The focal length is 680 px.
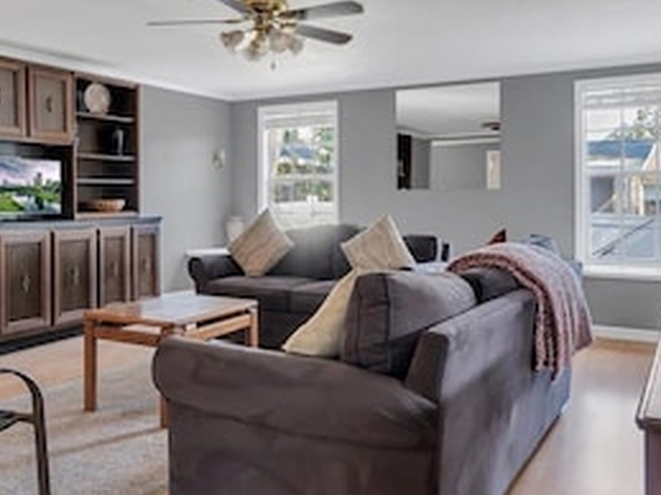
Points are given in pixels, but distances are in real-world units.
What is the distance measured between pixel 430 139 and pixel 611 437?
13.8ft

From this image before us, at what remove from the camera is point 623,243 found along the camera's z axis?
5.97 metres

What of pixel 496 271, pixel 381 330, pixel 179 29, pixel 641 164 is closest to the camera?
pixel 381 330

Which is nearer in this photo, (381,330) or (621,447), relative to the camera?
(381,330)

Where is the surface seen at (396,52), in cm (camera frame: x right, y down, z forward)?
(54, -160, 540)

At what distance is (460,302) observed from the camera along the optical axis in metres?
2.29

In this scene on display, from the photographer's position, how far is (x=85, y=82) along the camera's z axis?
19.8 feet

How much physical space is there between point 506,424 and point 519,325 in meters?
0.37

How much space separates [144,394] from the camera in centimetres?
403

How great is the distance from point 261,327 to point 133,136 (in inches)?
102

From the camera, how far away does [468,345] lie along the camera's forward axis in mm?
2054

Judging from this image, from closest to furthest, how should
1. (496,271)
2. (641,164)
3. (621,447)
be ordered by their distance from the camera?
(496,271)
(621,447)
(641,164)

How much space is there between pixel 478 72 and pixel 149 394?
4087mm

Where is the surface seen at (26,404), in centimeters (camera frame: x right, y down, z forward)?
(-175, 89, 394)

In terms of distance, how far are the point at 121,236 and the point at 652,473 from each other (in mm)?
5573

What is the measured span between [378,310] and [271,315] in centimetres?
291

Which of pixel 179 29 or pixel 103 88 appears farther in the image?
pixel 103 88

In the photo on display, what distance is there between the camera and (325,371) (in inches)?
79.2

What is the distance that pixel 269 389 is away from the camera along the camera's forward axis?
6.73ft

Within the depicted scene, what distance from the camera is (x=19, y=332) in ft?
16.9

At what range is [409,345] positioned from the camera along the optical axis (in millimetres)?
2025

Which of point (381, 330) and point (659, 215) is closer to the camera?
point (381, 330)

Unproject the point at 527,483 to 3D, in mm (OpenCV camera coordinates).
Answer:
(810, 965, 2867)
